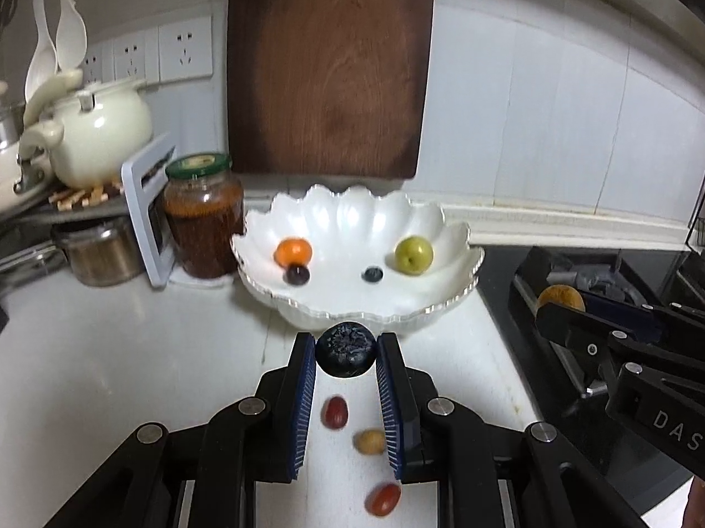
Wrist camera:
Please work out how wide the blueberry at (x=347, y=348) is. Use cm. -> 2.2 cm
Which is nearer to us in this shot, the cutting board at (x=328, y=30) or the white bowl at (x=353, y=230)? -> the cutting board
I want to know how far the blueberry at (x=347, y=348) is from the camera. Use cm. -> 11.7 cm
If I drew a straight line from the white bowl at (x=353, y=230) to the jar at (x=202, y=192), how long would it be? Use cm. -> 22.7 cm
